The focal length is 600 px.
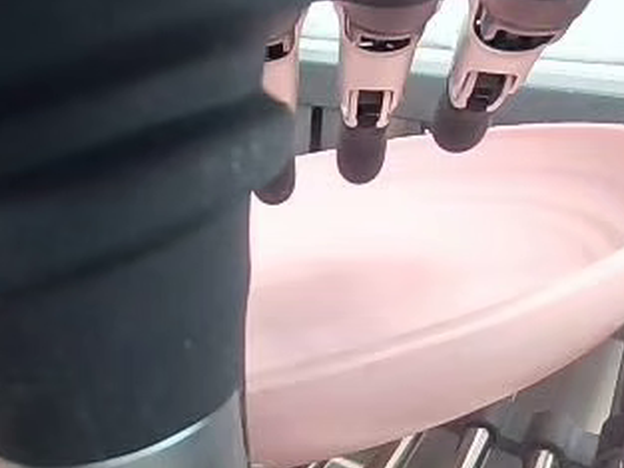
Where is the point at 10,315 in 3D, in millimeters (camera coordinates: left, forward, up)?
(24, 45, -6)

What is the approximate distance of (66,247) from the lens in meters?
0.04

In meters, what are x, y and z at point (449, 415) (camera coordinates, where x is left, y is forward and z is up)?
(-0.017, 0.074, -0.022)

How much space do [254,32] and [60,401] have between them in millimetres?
34

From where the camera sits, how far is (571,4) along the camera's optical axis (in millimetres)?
99

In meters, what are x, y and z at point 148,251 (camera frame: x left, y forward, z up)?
(0.013, 0.047, -0.001)

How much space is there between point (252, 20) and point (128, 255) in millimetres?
20

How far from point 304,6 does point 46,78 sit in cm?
2.5

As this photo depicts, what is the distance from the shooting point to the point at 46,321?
4.5 cm

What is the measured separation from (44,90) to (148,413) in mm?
27

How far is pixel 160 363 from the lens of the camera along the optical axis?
0.164 feet

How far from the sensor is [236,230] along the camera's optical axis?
0.177 ft

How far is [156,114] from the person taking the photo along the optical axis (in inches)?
1.81

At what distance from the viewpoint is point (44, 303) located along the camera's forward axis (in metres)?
0.04

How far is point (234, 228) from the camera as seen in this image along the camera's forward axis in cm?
5.3

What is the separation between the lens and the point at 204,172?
48 millimetres
